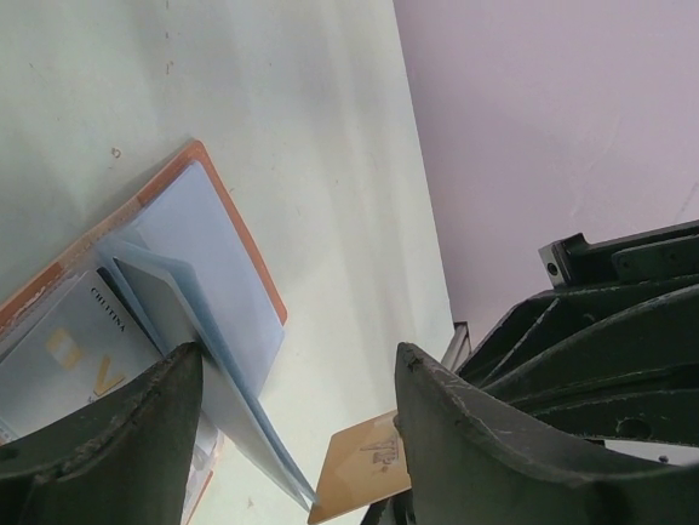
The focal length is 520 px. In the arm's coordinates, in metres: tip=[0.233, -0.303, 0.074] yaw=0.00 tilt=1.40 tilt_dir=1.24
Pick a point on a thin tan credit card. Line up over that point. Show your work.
Thin tan credit card: pixel (362, 478)
Spot straight below the gripper: (119, 374)
Offset right in the image ≈ 0.037 m
Offset up in the image ≈ -0.034 m
Image right, in the arm's axes = (cos(yaw), sin(yaw)) = (cos(0.00), sin(0.00)) = (1.000, 0.000)
Image up, in the arm's axes = (-sin(yaw), cos(yaw)) = (0.000, 1.000)
Move = offset right × image right + offset up × image up = 0.037 × (1.000, 0.000) + (-0.034) × (0.000, 1.000) = (0.037, -0.034) m
Target = tip + move = (0.233, -0.303) + (0.037, -0.034) = (0.270, -0.337) m
Length of the move = √(0.037² + (-0.034)²) = 0.050 m
Lined up before the move (within 0.02 m)? 0.050 ≥ 0.02, so no
